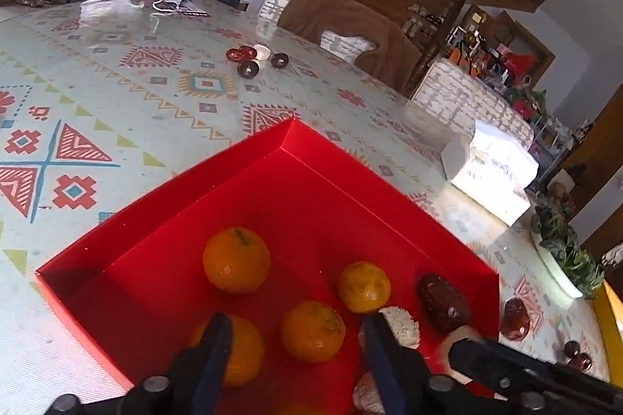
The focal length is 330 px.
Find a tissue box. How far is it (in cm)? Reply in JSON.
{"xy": [491, 176], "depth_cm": 39.0}
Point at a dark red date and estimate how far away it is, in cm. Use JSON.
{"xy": [443, 310], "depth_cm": 21.3}
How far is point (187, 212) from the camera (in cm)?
19.9
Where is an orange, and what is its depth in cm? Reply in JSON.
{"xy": [314, 331], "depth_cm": 15.2}
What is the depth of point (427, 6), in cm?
294.2
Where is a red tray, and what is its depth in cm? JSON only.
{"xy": [174, 218], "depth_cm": 19.1}
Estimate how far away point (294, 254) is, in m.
0.215
